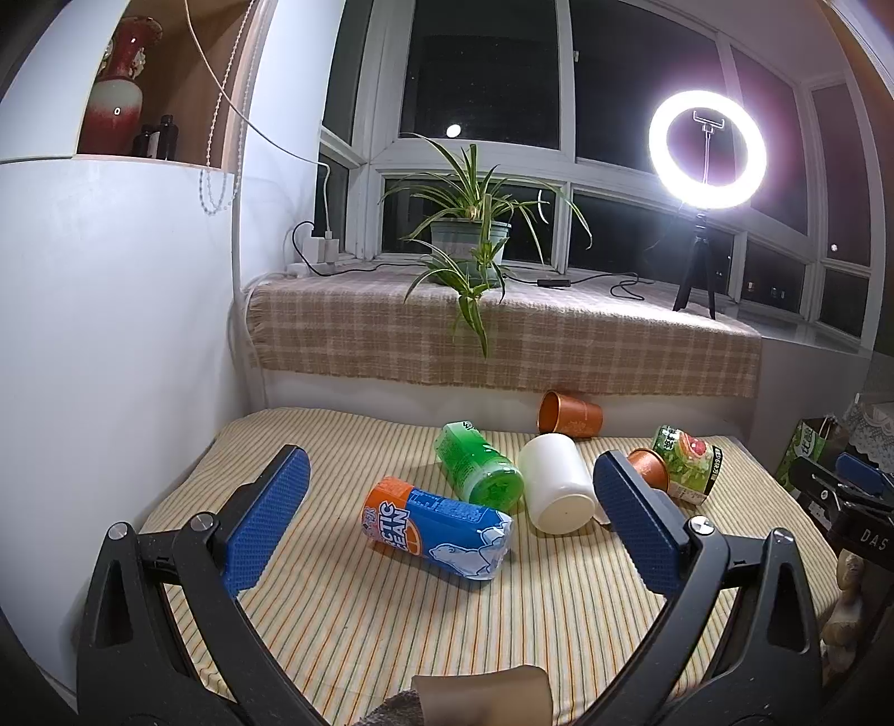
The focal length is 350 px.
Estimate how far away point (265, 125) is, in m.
0.451
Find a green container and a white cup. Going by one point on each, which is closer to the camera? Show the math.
Green container: pixel (482, 477), depth ~ 31.9 cm
White cup: pixel (560, 497), depth ~ 28.9 cm
Compare the depths: 28.9 < 31.9
Closer to the camera: white cup
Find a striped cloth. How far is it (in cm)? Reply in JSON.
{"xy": [355, 616], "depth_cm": 21.0}
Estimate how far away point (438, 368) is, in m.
0.508
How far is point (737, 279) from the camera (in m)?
1.149
